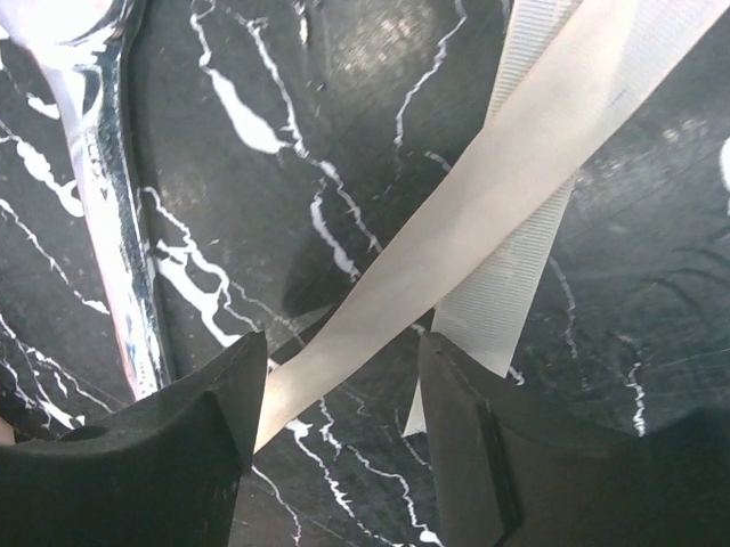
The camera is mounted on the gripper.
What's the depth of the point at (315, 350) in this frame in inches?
6.4
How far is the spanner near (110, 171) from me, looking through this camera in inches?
5.6
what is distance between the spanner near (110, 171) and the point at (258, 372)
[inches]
2.9
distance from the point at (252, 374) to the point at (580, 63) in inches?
4.2
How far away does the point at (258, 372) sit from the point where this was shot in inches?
5.2
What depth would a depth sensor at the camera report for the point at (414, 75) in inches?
4.8
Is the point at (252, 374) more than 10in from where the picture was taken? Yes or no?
no
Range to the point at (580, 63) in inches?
4.4
